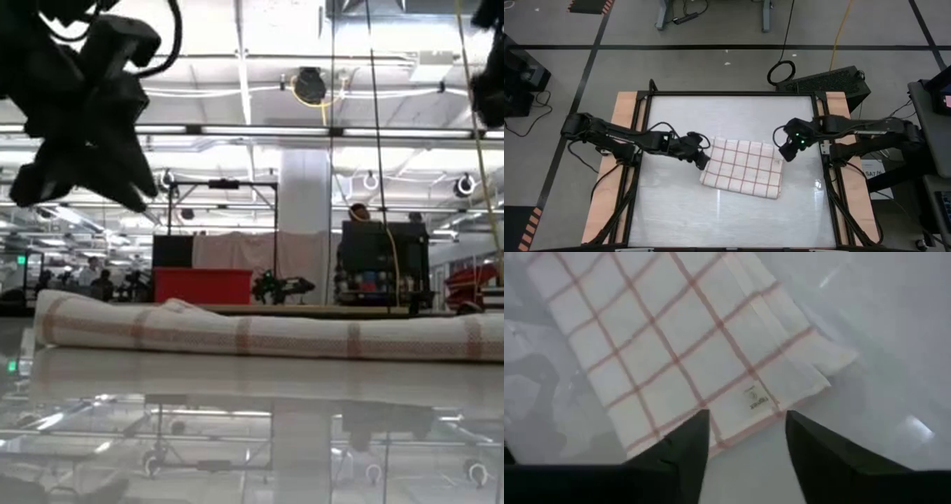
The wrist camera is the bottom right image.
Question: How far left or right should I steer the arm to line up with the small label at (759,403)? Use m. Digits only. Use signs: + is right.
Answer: 0.023

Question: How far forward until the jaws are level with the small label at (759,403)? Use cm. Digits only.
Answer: 12.5

